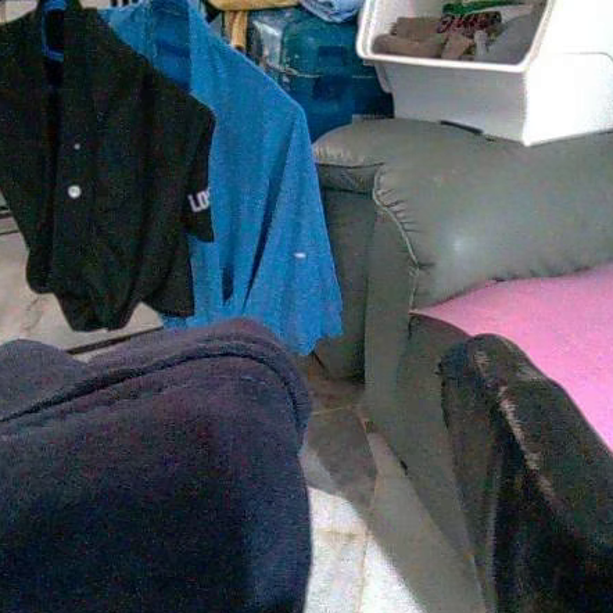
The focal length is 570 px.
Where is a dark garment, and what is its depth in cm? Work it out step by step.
Location: (100, 160)
Opposite edges: (63, 29), (158, 311)
Apparent size = sqrt((158 - 63)**2 + (311 - 29)**2) = 298 px
Real size ~ 38.3 cm
Depth = focal length * real size / apparent size = 570 * 38.3 / 298 = 73.3 cm
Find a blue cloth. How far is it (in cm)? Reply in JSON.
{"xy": [266, 271], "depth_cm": 82.8}
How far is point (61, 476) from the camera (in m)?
0.08
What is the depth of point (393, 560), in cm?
93.2
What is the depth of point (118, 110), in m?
0.67
